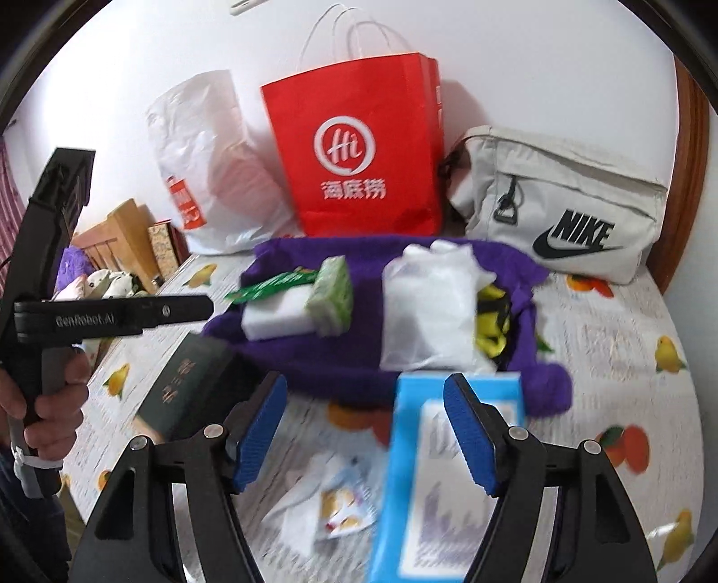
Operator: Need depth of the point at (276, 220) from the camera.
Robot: About 43.9 cm.
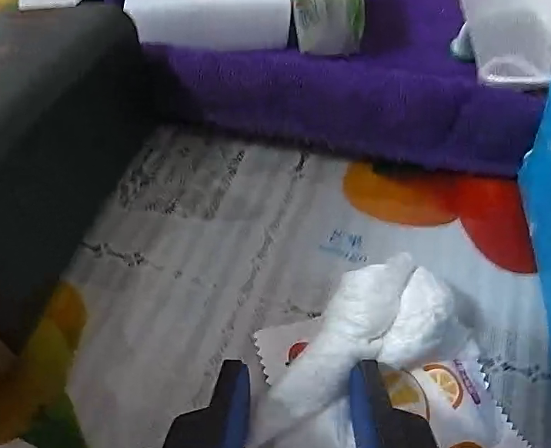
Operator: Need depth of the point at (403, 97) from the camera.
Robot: About 15.6 cm.
